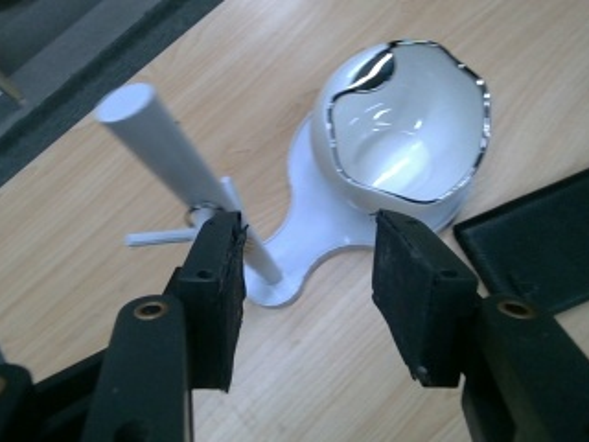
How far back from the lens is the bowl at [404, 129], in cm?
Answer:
Around 37.5 cm.
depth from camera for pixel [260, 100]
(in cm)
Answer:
About 43.3 cm from the camera.
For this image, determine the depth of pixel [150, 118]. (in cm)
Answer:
Somewhere near 12.6 cm.
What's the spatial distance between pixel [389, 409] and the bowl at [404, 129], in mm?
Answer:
Around 240 mm, point to point.
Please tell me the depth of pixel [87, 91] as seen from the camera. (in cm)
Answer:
Somewhere near 125.0 cm.
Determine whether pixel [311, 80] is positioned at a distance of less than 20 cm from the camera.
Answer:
No.
